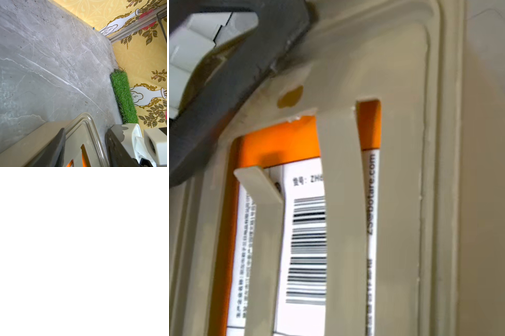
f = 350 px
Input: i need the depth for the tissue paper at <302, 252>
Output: 12.5 centimeters
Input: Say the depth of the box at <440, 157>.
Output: 8.7 centimeters
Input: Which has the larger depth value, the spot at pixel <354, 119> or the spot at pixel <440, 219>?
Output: the spot at pixel <354, 119>
